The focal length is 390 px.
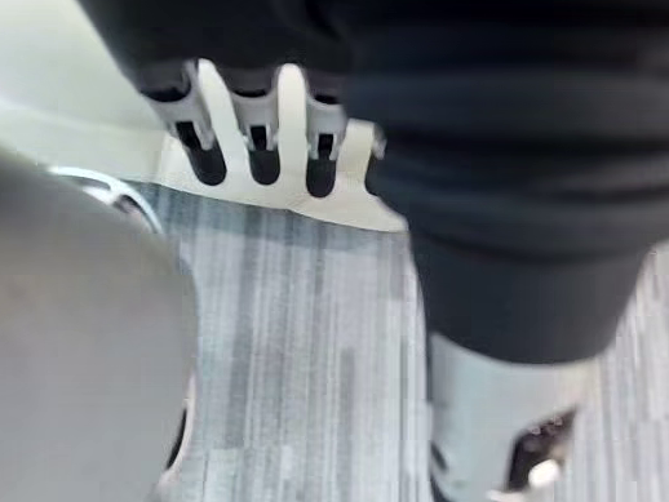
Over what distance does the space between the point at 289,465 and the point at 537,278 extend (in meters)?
0.616

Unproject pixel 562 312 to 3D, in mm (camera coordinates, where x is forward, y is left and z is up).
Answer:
(81, -46, -13)

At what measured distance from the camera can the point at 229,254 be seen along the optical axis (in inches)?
23.80

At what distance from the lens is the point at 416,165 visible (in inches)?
3.29

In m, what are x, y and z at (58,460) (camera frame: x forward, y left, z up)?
(0.100, 0.075, -0.057)

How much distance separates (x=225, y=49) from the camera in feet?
0.356

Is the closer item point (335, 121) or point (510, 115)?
point (510, 115)

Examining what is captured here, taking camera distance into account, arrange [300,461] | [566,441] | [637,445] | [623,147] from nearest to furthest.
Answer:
[623,147] < [566,441] < [300,461] < [637,445]

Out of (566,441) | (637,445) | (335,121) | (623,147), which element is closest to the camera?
(623,147)

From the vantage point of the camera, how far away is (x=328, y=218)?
1.996 feet

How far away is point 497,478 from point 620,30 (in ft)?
0.340

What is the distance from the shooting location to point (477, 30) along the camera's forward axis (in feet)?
0.229

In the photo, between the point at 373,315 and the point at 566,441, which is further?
the point at 373,315

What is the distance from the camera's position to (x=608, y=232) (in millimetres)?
71

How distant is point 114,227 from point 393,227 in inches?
21.72

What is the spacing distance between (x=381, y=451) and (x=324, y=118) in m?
0.643

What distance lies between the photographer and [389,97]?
8.0cm

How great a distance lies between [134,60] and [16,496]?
12.3 cm

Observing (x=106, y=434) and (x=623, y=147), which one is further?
(x=106, y=434)

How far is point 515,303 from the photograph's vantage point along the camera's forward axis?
0.083m

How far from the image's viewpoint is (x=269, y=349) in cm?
60.7

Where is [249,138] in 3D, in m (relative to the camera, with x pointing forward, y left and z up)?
(0.191, 0.042, 0.055)

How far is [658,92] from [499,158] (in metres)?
0.024
